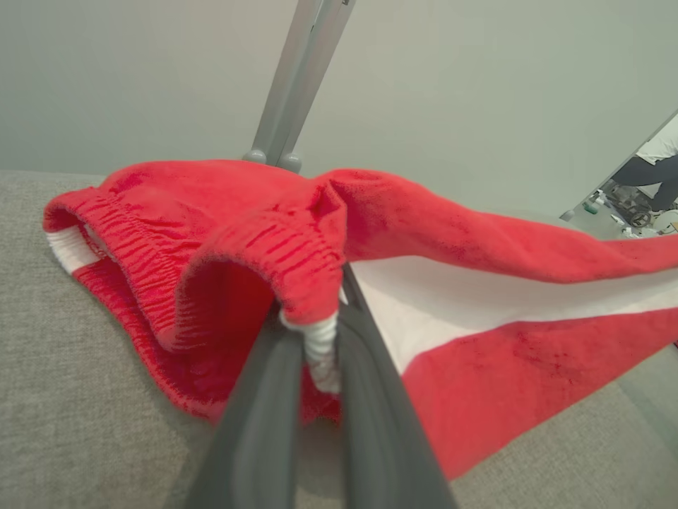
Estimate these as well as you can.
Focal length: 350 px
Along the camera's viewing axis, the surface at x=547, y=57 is 62.5 cm out.
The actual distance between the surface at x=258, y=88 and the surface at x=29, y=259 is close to 39.7 cm.
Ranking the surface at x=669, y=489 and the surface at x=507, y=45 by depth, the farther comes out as the surface at x=507, y=45.
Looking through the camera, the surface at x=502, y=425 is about 15.5 cm away.
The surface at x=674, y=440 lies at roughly 25.6 cm from the camera.
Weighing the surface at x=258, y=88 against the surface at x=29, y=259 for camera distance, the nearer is the surface at x=29, y=259.
